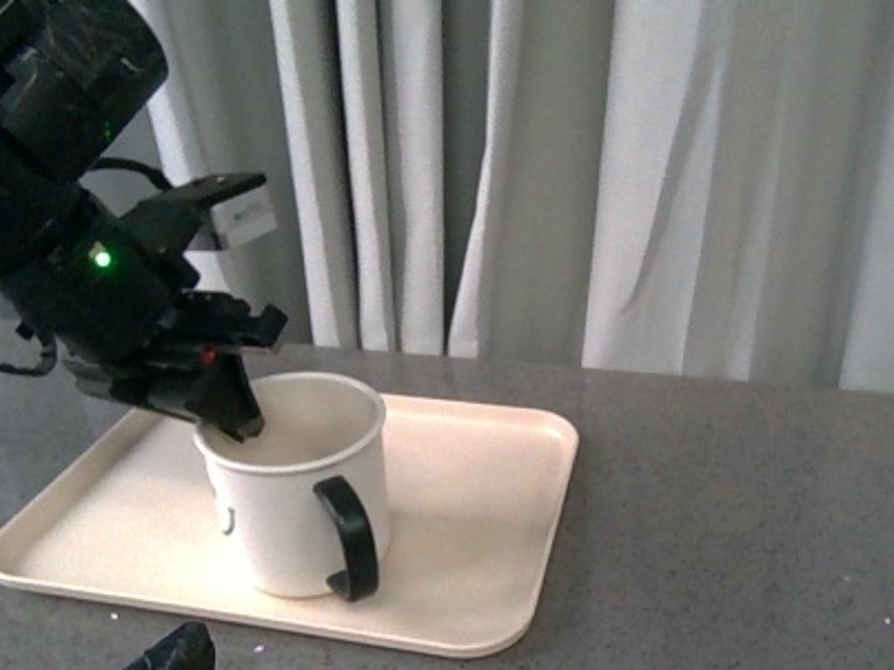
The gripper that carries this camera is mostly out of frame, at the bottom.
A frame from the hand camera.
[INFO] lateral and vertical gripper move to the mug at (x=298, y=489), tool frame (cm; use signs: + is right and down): [-10.5, 14.6]
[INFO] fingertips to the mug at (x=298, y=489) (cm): 32.0
